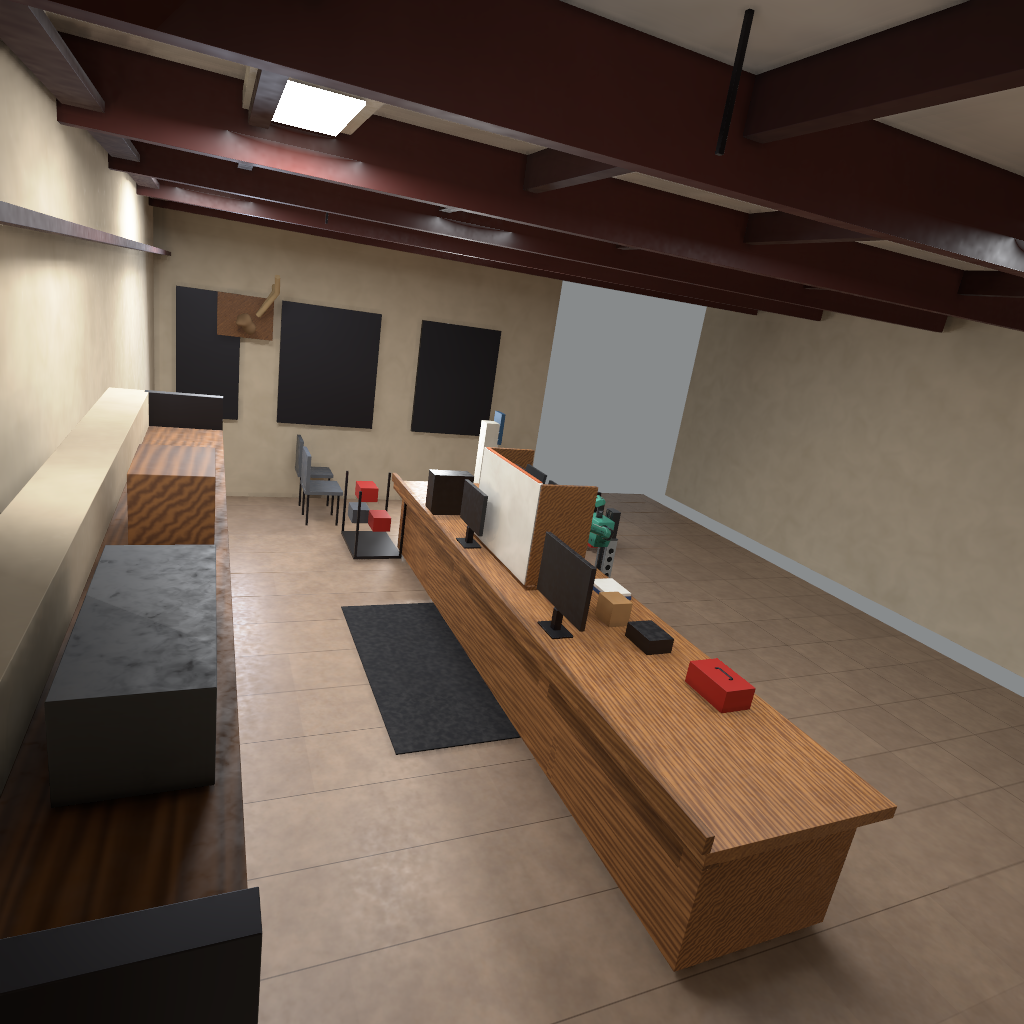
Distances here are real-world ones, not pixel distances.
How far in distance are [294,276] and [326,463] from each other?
2695mm

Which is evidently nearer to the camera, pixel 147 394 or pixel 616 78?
pixel 616 78

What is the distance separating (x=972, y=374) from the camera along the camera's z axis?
8303 mm

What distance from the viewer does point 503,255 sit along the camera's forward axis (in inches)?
317.76

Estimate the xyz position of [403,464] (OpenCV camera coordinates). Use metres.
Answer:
(-1.734, -0.759, 10.613)

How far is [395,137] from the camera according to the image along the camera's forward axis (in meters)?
3.785

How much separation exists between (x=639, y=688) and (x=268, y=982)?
8.446 ft

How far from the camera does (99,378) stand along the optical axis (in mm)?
4524

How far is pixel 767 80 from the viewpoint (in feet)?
7.626

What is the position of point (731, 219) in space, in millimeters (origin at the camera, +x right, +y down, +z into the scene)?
(1588, -2116, 4804)

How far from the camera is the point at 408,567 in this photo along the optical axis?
816.8 cm

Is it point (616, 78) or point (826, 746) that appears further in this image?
point (826, 746)

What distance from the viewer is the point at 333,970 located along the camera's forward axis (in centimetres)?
324.0

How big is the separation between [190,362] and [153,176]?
4.403 metres

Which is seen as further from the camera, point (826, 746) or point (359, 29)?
point (826, 746)

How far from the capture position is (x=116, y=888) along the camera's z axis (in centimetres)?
86.7

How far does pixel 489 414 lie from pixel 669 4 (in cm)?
891.2

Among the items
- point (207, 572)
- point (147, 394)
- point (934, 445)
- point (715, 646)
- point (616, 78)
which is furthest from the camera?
point (934, 445)

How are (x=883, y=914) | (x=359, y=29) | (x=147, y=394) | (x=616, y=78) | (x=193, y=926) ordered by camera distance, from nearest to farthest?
(x=193, y=926) < (x=359, y=29) < (x=616, y=78) < (x=147, y=394) < (x=883, y=914)

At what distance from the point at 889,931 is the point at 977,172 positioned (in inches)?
162.73

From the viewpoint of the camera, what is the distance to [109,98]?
10.641 ft

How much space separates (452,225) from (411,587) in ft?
12.735

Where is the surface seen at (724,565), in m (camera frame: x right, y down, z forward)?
(3.211, 0.809, 10.037)
